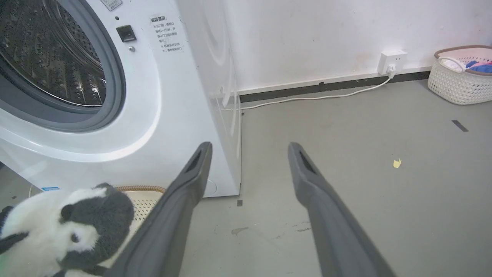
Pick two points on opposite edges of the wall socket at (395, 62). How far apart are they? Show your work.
True span ≈ 10.9 cm
Edges: (379, 62), (405, 62)
Apparent span = 405 - 379 = 26 px
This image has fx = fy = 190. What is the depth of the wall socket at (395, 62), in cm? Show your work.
Distance = focal length × true span / apparent span = 190 × 10.9 / 26 = 79.7 cm
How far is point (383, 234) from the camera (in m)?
0.45
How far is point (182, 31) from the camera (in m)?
0.26
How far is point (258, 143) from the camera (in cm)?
74.2
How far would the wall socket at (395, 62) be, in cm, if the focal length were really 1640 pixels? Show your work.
Distance = focal length × true span / apparent span = 1640 × 10.9 / 26 = 687.5 cm
